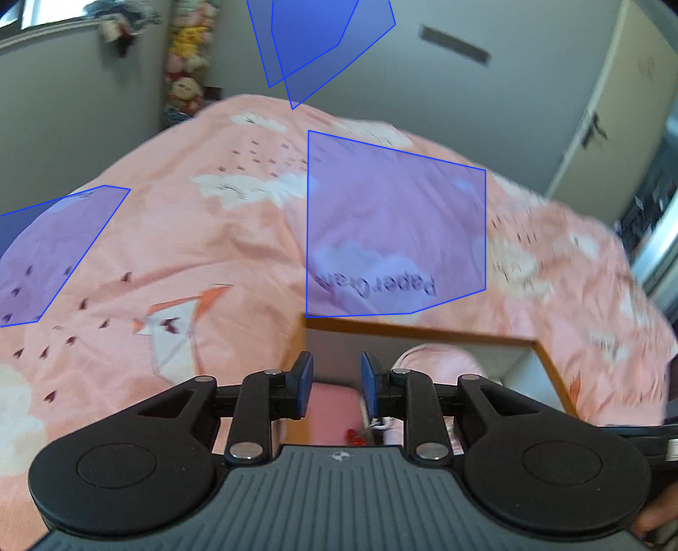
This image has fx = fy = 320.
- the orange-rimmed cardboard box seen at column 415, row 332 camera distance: 0.279 metres.
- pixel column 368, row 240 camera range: 0.436 metres.
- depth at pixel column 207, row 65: 1.420 metres.
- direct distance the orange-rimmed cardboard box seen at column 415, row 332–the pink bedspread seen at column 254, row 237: 0.244 metres.
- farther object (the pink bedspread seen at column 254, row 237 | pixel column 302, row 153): Pixel column 302, row 153.
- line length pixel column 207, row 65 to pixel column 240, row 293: 1.838 metres.
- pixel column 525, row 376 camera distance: 0.338 metres.
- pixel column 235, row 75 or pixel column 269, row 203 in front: Pixel column 269, row 203.
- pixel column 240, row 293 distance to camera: 0.322 metres.
